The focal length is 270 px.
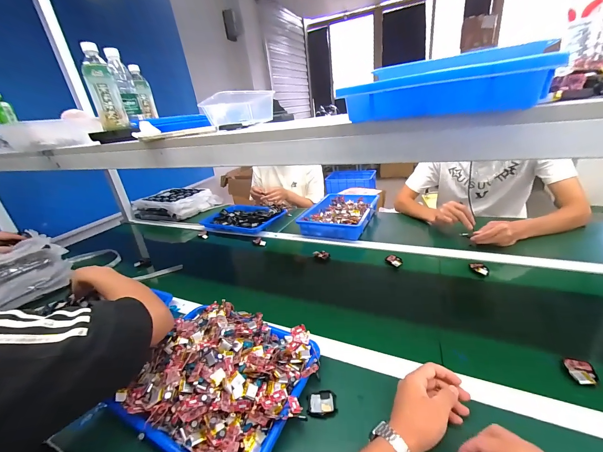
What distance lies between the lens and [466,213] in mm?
803

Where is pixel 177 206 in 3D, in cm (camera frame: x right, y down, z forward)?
(-57.0, -9.1, 121.6)

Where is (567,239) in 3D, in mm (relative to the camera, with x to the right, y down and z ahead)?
(859, 43, 857)

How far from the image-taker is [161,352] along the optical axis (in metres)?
0.480

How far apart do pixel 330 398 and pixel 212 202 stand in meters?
1.140

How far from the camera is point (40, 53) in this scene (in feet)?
3.669

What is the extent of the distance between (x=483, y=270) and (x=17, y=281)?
47.93 inches

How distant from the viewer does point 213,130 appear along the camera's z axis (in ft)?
1.764

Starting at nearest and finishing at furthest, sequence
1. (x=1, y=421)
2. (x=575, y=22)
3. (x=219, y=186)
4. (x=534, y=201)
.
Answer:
(x=1, y=421) < (x=575, y=22) < (x=534, y=201) < (x=219, y=186)

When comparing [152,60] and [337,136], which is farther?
[152,60]

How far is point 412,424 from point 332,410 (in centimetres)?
12.6

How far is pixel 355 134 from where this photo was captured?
0.363 m

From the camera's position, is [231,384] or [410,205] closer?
[231,384]

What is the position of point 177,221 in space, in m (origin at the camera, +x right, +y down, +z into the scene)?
(-0.569, -0.023, 1.216)

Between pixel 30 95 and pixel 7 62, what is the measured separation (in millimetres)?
114

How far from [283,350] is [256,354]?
0.056 m

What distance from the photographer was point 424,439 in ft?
1.065

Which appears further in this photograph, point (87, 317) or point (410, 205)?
point (410, 205)

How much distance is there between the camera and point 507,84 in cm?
24.8

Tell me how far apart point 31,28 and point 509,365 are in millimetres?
1923

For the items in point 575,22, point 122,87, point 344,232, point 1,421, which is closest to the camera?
point 1,421

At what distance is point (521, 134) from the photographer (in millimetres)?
290

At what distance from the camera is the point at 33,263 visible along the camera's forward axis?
2.494 ft
